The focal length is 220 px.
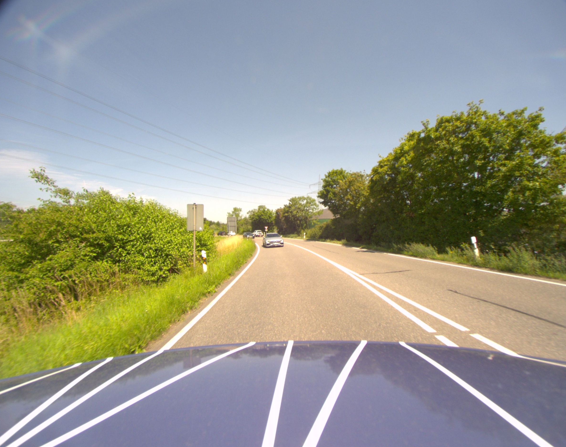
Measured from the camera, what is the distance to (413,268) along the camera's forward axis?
8.02 metres

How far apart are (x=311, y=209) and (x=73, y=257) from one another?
120 feet

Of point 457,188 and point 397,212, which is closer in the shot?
point 457,188

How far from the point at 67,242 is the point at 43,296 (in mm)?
1338

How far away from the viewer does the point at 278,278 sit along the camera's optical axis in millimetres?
7556

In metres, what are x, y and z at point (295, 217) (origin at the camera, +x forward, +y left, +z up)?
(43.62, -2.73, 1.20)

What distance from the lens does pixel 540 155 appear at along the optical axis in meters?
8.18

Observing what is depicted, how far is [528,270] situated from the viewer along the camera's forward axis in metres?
5.77

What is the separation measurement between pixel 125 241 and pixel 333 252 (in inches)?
463

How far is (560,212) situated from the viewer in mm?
7262

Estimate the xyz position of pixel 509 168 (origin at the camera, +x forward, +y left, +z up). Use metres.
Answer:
(7.96, -8.65, 2.08)

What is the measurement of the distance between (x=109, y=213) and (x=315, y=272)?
702cm

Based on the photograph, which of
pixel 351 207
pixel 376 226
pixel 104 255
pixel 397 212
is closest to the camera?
pixel 104 255

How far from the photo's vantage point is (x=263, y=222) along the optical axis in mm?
62802

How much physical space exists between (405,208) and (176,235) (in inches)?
575

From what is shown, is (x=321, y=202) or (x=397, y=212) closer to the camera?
(x=397, y=212)

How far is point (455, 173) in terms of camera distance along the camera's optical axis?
982cm

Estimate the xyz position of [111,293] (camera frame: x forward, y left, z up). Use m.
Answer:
(5.46, 4.21, -1.74)

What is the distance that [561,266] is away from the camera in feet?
16.9

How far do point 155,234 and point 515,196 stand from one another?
14083mm

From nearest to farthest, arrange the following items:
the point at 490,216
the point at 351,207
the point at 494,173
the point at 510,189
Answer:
the point at 510,189 → the point at 490,216 → the point at 494,173 → the point at 351,207

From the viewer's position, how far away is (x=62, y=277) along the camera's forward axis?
5083mm

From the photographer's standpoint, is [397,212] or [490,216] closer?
[490,216]
